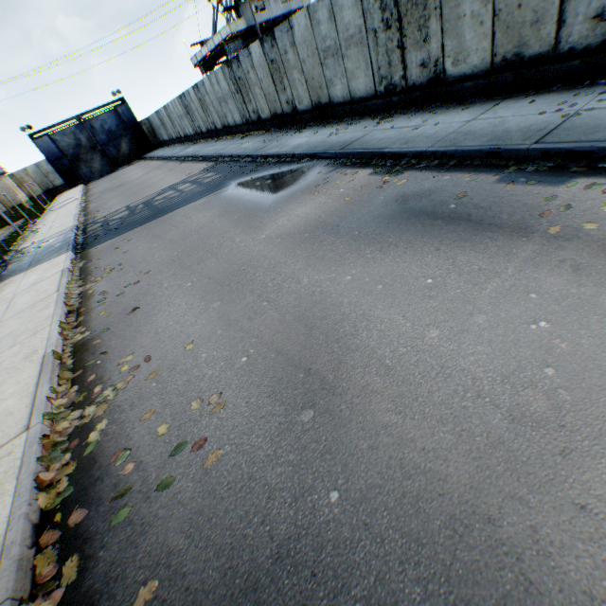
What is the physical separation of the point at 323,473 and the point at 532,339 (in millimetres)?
2013

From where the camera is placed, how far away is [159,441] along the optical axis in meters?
3.00

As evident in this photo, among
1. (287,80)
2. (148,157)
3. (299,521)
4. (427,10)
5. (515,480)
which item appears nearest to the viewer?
(515,480)

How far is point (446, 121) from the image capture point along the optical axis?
7.08 m

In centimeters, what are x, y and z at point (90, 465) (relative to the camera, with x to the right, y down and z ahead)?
(-215, 165, 307)

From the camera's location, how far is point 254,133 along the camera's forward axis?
1741 centimetres

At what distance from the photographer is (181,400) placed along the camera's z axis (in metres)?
3.34

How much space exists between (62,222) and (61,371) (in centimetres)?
1553

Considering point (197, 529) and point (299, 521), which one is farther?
point (197, 529)

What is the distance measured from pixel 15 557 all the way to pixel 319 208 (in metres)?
6.04

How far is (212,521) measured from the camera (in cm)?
226

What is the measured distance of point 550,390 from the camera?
7.11ft

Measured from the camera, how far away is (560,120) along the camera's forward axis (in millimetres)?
5047

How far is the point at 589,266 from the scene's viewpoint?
9.41 feet

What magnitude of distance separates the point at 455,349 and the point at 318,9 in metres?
12.1

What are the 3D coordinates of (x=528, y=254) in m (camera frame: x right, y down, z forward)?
(2.42, -0.52, 3.25)

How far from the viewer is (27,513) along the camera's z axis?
2670 millimetres

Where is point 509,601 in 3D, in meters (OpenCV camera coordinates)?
(1.03, 1.48, 1.50)

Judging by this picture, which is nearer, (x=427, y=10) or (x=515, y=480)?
(x=515, y=480)

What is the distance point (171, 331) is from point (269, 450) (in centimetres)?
268

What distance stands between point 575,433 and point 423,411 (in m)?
0.90

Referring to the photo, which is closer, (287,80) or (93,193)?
(287,80)

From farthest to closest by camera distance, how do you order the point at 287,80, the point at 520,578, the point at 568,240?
the point at 287,80 > the point at 568,240 > the point at 520,578
